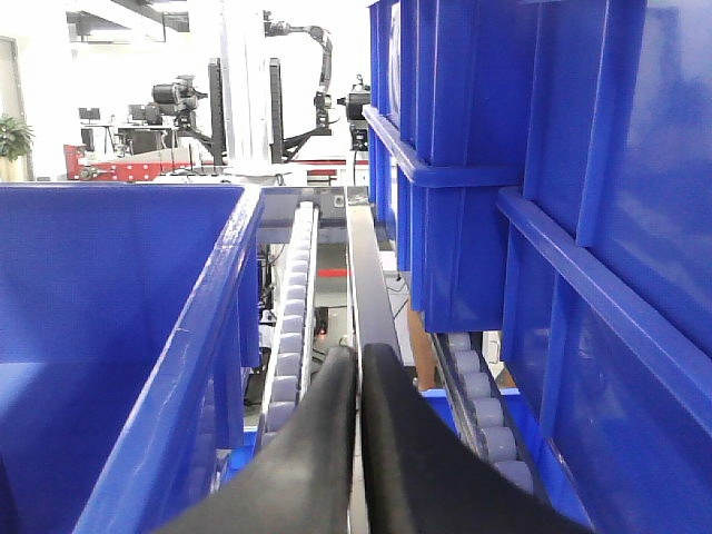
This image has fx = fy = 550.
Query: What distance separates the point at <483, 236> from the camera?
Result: Approx. 521 millimeters
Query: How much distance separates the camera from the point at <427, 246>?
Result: Approx. 526 millimeters
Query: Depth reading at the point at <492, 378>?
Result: Approx. 523 millimeters
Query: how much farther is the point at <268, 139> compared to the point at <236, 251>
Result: Approx. 1902 millimeters
